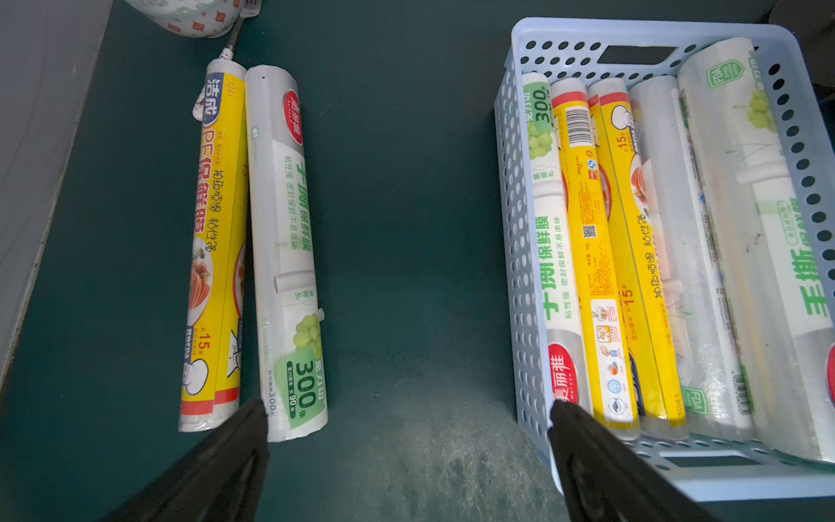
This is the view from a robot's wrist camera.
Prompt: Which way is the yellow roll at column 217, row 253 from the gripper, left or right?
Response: Left

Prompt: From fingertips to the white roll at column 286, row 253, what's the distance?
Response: ~181 millimeters

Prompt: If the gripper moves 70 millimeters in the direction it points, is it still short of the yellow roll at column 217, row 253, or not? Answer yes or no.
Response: Yes

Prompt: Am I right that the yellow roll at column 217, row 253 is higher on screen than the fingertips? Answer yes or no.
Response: Yes

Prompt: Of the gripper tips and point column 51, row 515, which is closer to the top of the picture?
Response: The gripper tips

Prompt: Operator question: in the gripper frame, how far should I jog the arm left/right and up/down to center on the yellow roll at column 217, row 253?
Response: Left 163 millimeters, down 23 millimeters

